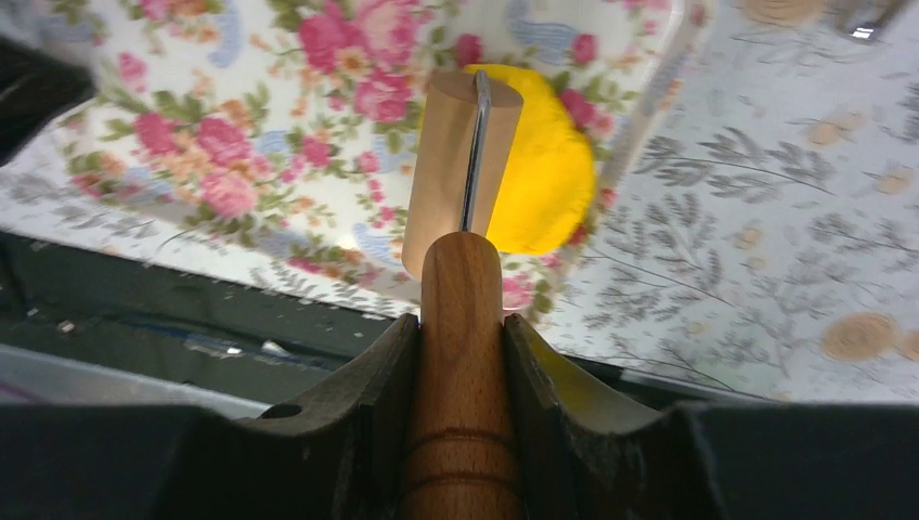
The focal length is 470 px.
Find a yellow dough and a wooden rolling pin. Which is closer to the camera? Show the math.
Yellow dough: at (546, 190), depth: about 23.7 cm
Wooden rolling pin: at (461, 471), depth: about 9.4 cm
Comparison: 9.4 < 23.7
Closer to the camera: wooden rolling pin
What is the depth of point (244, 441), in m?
0.035
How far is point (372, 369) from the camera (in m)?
0.096
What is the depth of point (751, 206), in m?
0.249
